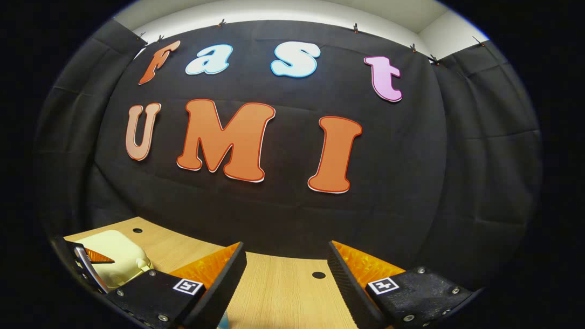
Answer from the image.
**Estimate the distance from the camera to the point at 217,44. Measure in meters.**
0.57 m.

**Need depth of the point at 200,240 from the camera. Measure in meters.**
0.65 m.

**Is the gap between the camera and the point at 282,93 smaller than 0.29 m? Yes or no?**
No.

